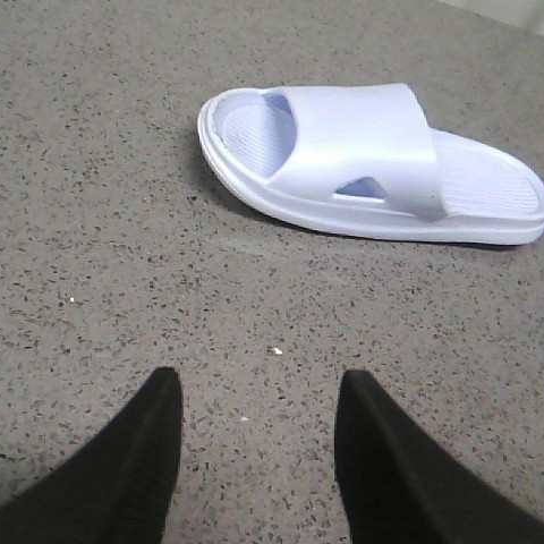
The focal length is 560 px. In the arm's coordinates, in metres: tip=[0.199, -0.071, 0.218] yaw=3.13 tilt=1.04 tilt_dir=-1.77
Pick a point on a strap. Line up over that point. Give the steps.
Strap: at (358, 133)
Where the gripper would land: (156, 521)
Gap right in the picture ≈ 0.076 m
Gap up in the picture ≈ 0.187 m
Picture right, in the arm's axes = (cos(yaw), sin(yaw)) = (cos(3.13), sin(3.13)) = (-1.000, 0.012)
Picture up, in the arm's axes = (-sin(yaw), cos(yaw)) = (-0.012, -1.000)
Move = gap right · picture right + gap up · picture up = 0.076 · (-1.000, 0.012) + 0.187 · (-0.012, -1.000) = (-0.078, -0.186) m
Target = tip + move = (0.199, -0.071) + (-0.078, -0.186) = (0.121, -0.257) m
Length of the move = √((-0.078)² + (-0.186)²) = 0.202 m
Lined up before the move (within 0.02 m)? 0.202 ≥ 0.02, so no
